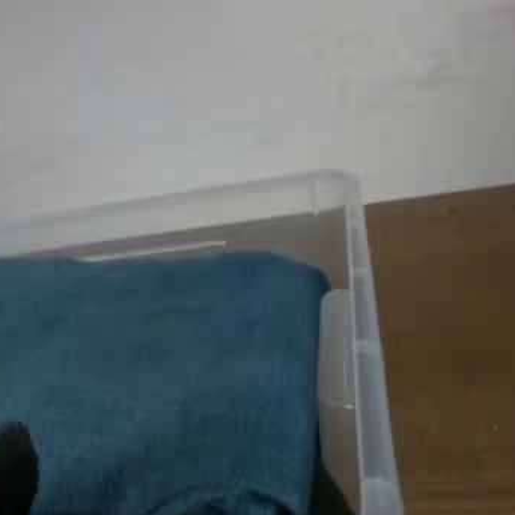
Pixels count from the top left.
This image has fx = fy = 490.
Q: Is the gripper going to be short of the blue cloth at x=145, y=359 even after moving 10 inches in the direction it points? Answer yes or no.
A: No
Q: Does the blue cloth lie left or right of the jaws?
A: Left
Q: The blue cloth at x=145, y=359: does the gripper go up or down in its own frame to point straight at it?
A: Down
